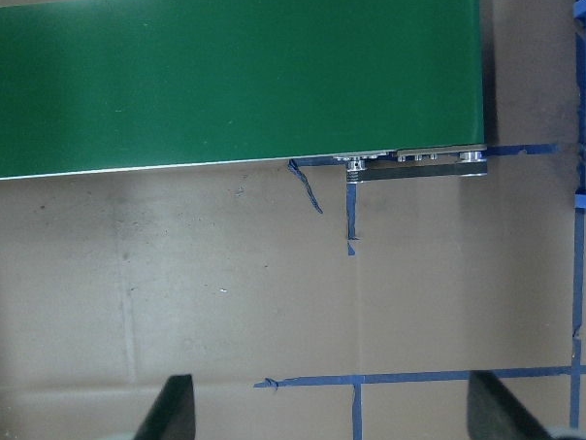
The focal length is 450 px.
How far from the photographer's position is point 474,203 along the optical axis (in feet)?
1.543

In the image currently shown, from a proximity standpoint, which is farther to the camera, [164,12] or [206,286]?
[206,286]

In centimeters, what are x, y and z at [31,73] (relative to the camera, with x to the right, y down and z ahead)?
(-23.3, -13.1, 40.2)

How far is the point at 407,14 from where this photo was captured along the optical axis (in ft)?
1.269

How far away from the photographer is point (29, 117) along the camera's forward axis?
1.328 ft

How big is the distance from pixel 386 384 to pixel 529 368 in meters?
0.155

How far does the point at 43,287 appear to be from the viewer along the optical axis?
492 millimetres

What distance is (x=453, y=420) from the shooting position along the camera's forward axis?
19.45 inches

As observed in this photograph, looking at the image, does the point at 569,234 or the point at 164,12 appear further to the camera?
the point at 569,234

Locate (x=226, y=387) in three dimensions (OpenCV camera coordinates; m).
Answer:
(-0.073, 0.184, 0.498)

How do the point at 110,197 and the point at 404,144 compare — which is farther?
the point at 110,197

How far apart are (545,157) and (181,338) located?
1.409 ft

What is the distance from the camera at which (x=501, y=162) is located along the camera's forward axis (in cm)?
46.5

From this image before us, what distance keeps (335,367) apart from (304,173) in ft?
0.700

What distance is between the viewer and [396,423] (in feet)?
1.628

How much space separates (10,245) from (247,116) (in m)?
0.305

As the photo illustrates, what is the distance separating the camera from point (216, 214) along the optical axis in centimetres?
47.9

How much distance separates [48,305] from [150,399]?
152 millimetres

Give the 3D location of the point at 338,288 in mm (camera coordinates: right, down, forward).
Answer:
(48, 74, 484)

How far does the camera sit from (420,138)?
39.4 centimetres

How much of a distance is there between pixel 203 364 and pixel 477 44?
1.372 ft
